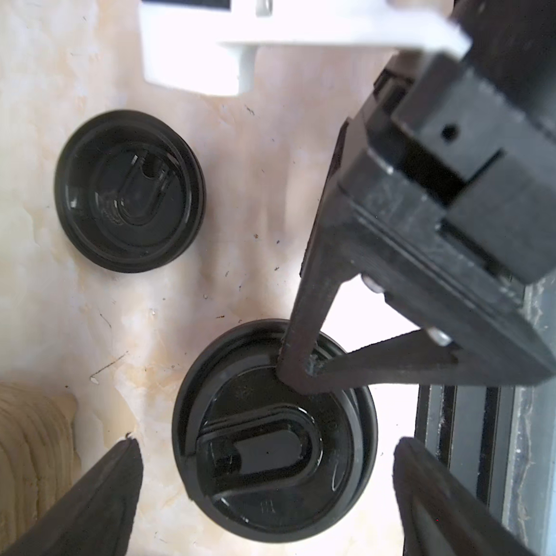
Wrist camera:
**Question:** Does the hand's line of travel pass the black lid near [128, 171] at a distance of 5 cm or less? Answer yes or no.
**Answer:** No.

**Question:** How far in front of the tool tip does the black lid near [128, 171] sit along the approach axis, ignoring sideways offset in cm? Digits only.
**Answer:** 15.7

